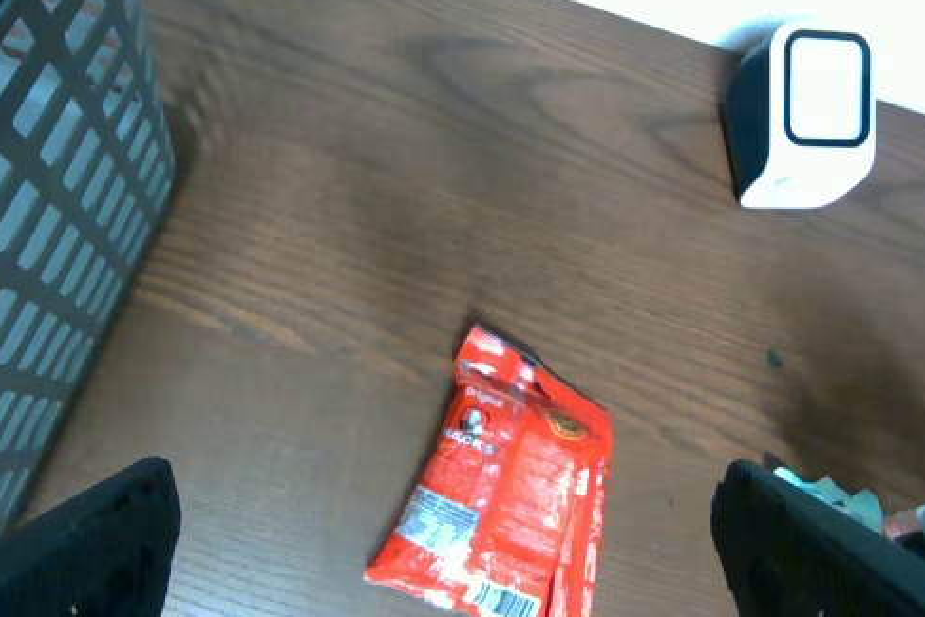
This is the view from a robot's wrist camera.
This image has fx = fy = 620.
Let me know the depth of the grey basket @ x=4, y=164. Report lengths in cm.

about 20.3 centimetres

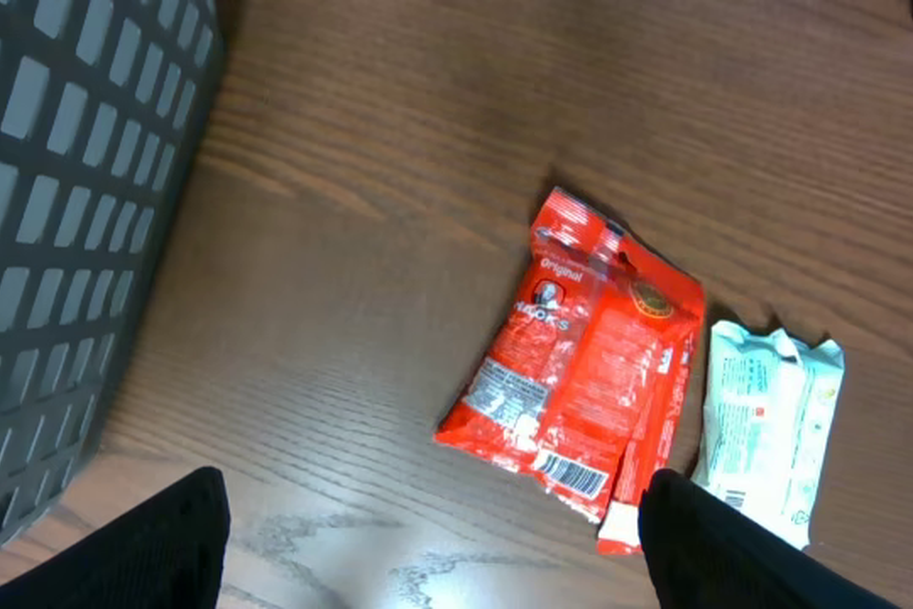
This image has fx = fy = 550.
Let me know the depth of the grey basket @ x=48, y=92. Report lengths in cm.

about 18.9 centimetres

